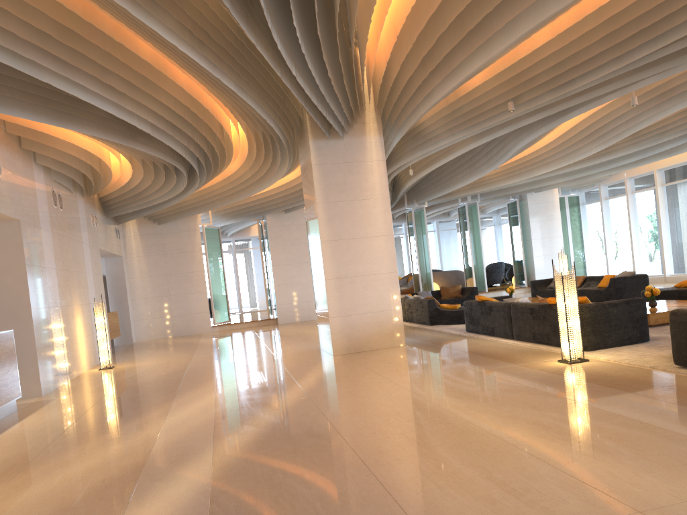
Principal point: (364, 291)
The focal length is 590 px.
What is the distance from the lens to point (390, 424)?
193 inches

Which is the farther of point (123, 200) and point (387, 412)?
point (123, 200)

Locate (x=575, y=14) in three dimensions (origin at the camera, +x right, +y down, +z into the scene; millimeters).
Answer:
(2467, -3242, 6949)

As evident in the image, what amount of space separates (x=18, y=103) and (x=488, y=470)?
258 inches

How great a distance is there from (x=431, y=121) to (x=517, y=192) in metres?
11.3

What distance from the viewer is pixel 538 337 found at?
8367 mm

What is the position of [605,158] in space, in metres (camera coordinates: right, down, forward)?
(6.19, -3.42, 15.25)

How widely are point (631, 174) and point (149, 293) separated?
15.8 m

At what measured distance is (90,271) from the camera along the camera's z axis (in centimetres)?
1297

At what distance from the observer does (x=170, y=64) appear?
7360 millimetres

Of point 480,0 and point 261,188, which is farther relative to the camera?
point 261,188

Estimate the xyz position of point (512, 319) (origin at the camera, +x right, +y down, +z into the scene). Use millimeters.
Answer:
(2263, 421, 9048)

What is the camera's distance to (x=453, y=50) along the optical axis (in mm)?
7019

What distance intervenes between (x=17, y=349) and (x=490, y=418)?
23.7 feet

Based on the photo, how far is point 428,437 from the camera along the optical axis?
4.41m

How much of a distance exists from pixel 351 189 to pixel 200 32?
4.38 m

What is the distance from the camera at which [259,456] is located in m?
4.40

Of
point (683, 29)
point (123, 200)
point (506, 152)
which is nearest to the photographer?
point (683, 29)

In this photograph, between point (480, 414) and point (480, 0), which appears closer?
point (480, 414)

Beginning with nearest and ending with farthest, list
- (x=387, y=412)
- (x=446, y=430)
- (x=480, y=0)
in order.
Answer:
(x=446, y=430) → (x=387, y=412) → (x=480, y=0)

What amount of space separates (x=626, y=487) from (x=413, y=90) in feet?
20.7

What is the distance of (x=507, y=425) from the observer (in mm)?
4504

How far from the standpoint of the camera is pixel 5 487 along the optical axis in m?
4.34
